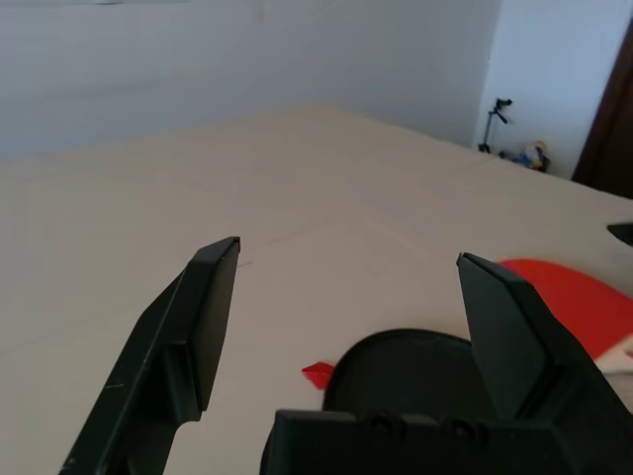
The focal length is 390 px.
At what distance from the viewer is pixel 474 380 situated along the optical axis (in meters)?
0.32

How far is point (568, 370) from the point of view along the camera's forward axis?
0.08m

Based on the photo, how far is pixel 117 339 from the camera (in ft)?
1.25

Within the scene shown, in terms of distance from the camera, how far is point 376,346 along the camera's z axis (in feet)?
1.19

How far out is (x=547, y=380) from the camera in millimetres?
80

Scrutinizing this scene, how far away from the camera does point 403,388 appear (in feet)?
1.06

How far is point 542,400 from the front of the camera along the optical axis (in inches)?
3.24

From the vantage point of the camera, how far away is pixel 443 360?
0.34m

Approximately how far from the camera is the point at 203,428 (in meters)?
0.30
